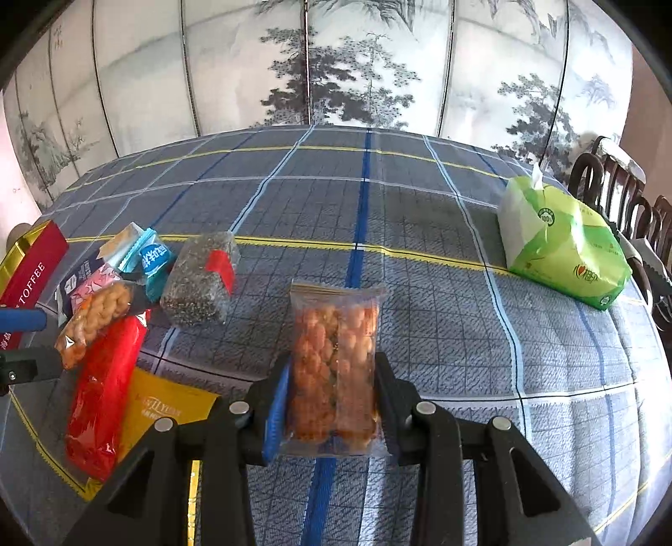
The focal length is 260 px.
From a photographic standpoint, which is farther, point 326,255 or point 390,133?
point 390,133

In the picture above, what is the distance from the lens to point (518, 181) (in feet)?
0.556

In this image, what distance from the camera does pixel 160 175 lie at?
309 mm

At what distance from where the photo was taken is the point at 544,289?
0.527 ft

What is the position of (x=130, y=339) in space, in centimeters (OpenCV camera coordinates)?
(-11.0, 2.7, 10.9)

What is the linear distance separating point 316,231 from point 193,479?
0.597ft

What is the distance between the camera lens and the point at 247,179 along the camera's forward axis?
0.874 feet

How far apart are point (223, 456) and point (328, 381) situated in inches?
2.23

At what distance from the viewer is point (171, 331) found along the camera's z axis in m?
0.139

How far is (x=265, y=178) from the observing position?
0.263 meters

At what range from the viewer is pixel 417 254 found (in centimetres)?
18.2

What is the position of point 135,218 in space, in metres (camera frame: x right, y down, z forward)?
(-0.231, -0.086, 0.231)

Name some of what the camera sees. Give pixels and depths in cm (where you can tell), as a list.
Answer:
- table [420,210]: 22.1 cm
- green tissue pack [559,244]

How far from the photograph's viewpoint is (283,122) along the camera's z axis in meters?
0.793

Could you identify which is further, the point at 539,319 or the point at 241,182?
the point at 241,182

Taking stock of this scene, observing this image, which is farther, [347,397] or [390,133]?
[390,133]

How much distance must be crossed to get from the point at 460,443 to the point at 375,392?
0.046m

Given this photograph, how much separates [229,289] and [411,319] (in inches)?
4.37
